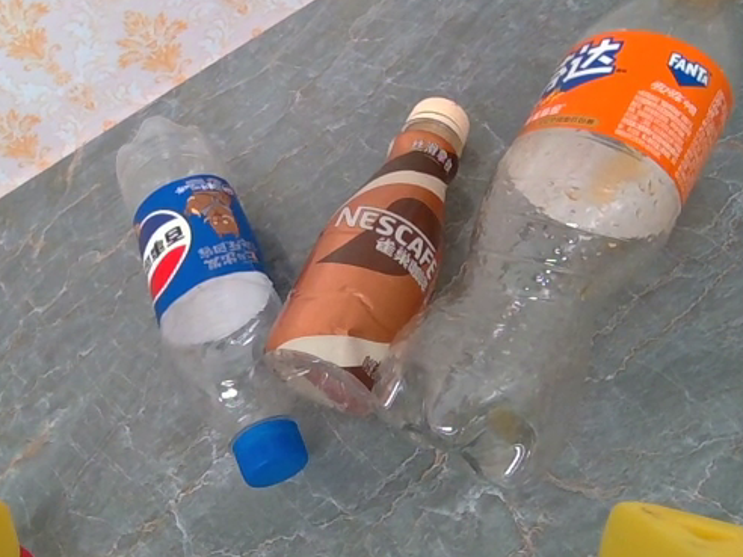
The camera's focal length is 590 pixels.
1. Along the hand's own axes, what displacement gets it to the orange-label bottle at pixel <641, 89>, in centimeters?
12.1 cm to the right, 5.1 cm up, 15.7 cm forward
2. Report the depth value at the brown bottle at pixel <369, 275>. Report lengths in centimeters.
24.1 cm
3. Looking down the gripper's axis, how far ahead of the tips is the blue-capped bottle at pixel <212, 289>, in centimeters?
18.9 cm
4. Would a move to the left bring the gripper in line with the brown bottle at pixel <369, 275>?
Nope
